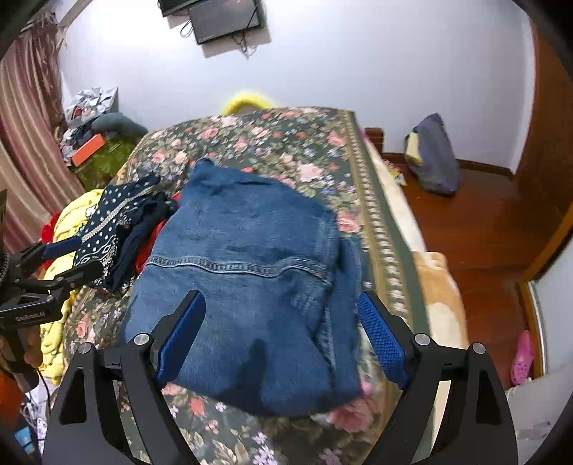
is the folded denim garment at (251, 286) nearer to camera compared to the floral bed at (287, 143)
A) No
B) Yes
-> B
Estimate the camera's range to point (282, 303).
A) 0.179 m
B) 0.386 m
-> A
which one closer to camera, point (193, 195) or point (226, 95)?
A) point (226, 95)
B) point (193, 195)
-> B
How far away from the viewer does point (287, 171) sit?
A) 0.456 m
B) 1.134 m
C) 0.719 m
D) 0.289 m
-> A
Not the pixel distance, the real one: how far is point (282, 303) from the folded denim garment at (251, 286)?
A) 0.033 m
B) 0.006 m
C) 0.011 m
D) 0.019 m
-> A
